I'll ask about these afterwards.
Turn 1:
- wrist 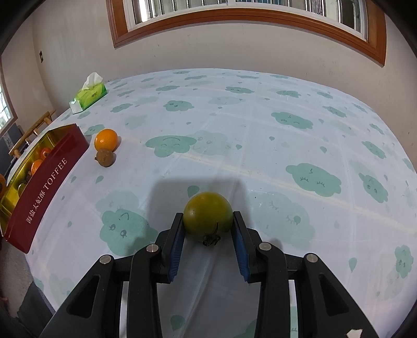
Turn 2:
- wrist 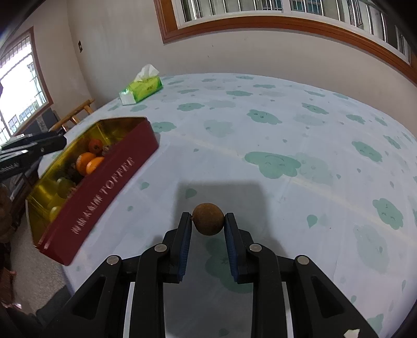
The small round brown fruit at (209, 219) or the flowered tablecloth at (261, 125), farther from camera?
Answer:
the flowered tablecloth
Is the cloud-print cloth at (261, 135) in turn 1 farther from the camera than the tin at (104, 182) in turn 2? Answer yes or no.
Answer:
yes
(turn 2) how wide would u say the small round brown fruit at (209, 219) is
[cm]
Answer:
2.4 cm
